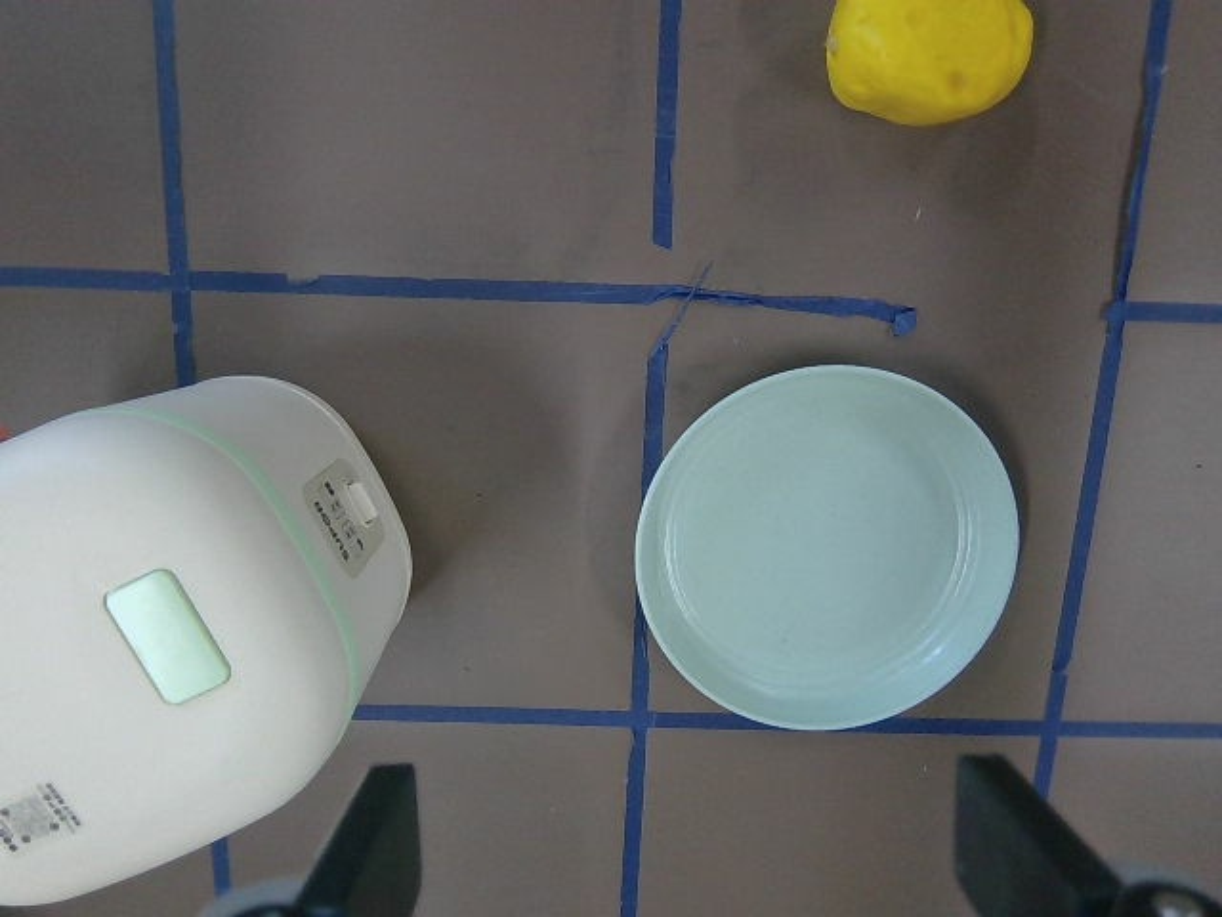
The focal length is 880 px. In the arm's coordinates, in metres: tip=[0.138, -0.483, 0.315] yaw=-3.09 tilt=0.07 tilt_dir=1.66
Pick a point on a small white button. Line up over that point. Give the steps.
Small white button: at (358, 503)
Where the gripper would land: (637, 469)
Error right in the picture ≈ -0.127 m
Error up in the picture ≈ 0.002 m
Picture right, in the arm's axes = (cos(yaw), sin(yaw)) = (cos(-3.09), sin(-3.09)) = (-0.999, -0.052)
Picture up, in the arm's axes = (-sin(yaw), cos(yaw)) = (0.052, -0.999)
Move = error right × picture right + error up × picture up = -0.127 × (-0.999, -0.052) + 0.002 × (0.052, -0.999) = (0.127, 0.005) m
Target = tip + move = (0.138, -0.483) + (0.127, 0.005) = (0.265, -0.478) m
Distance to move = √(0.127² + 0.005²) = 0.127 m
Lined up before the move (within 0.02 m)? 0.127 ≥ 0.02, so no
